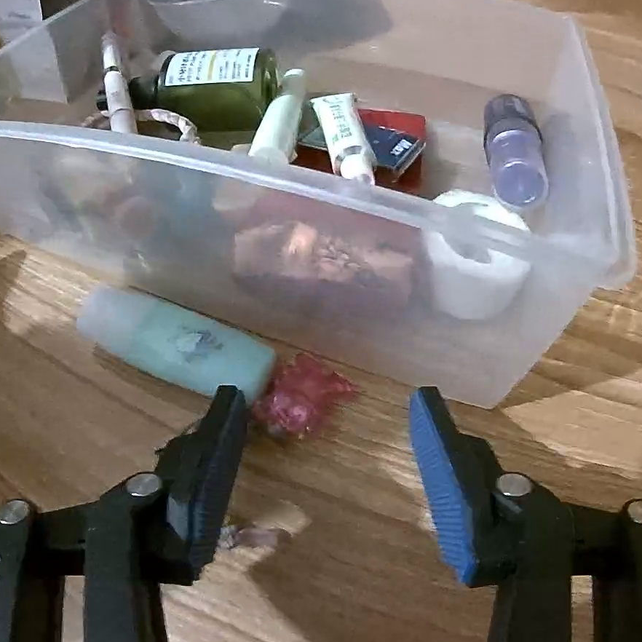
How wide do my fingers need to spread to hold the pink wrapper? If something is missing from the image, reply N/A.
Answer: 0.027 m.
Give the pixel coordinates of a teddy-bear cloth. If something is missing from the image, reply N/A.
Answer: N/A
What's the distance from my viewpoint to the white tape roll? If something is missing from the image, reply N/A.
Answer: 0.084 m.
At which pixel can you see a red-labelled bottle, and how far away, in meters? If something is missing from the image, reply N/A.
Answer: N/A
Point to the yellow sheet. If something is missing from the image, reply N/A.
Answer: N/A
Give the pixel coordinates of the dark green bottle. If something is missing from the image, reply N/A.
Answer: (217, 86)
Any pale teal bottle in view?
Answer: Yep.
